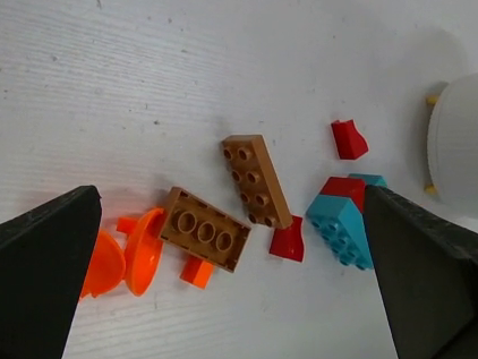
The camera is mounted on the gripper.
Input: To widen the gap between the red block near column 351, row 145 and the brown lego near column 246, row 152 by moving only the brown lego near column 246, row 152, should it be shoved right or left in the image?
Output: Left.
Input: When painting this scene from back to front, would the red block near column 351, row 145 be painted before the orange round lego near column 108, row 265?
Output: Yes.
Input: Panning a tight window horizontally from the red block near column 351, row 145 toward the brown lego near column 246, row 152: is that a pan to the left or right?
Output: Left.
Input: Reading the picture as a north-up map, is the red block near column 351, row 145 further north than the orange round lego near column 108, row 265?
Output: Yes.
